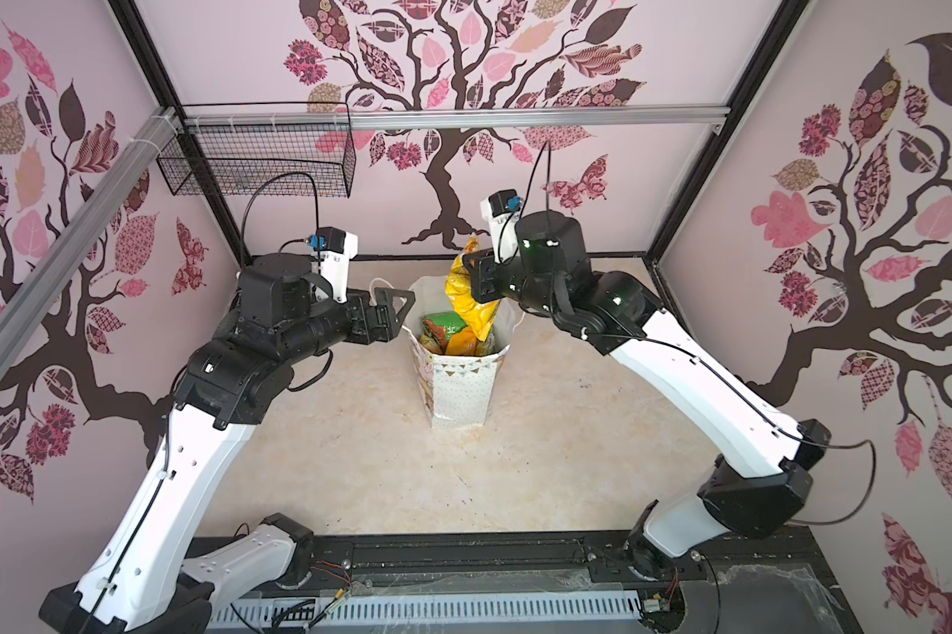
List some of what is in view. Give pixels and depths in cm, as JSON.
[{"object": "black wire basket", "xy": [304, 152], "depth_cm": 109.3}]
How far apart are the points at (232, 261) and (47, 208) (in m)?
0.60
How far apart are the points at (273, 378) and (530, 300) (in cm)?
30.8
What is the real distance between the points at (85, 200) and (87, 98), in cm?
16.1
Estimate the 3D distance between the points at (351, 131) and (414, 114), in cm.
14.3
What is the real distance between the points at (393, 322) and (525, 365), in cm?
55.5
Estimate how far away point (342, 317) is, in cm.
52.7
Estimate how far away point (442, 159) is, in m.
1.05
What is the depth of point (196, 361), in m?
0.41
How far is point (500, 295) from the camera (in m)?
0.60
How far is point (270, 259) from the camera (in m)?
0.46
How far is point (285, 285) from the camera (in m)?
0.43
